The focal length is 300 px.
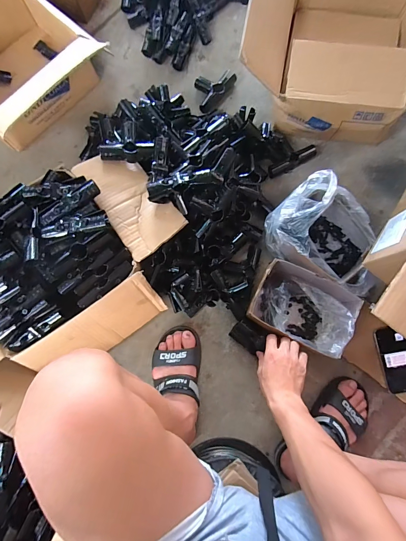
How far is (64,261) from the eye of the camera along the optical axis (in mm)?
578

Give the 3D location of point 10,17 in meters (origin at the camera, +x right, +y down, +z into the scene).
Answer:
(-0.520, -0.684, 0.798)

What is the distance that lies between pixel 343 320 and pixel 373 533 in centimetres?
38.7

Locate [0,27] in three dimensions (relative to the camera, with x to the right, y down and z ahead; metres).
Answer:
(-0.544, -0.655, 0.795)

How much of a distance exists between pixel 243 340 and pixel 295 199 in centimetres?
34.0

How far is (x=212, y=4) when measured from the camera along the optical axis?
88.0cm

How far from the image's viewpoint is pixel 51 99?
0.76 meters

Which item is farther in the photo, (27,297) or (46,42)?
(46,42)

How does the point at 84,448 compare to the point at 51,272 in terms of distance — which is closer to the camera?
the point at 84,448

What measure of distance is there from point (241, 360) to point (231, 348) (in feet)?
0.12

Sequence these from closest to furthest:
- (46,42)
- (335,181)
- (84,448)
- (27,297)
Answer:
(84,448), (27,297), (335,181), (46,42)

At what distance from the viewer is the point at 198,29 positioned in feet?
2.80

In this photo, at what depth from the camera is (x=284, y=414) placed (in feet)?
1.60

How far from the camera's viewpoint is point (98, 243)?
583 mm

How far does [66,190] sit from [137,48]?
0.55 m

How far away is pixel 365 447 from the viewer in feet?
2.21

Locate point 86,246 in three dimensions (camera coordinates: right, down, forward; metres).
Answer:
(-0.228, -0.046, 0.580)

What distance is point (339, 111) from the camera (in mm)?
705

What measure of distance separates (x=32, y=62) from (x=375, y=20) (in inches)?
37.77

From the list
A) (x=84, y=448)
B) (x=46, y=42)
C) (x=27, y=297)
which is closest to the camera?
(x=84, y=448)

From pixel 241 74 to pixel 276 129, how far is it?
198 millimetres

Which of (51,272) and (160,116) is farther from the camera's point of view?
(160,116)

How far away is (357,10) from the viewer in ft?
2.56
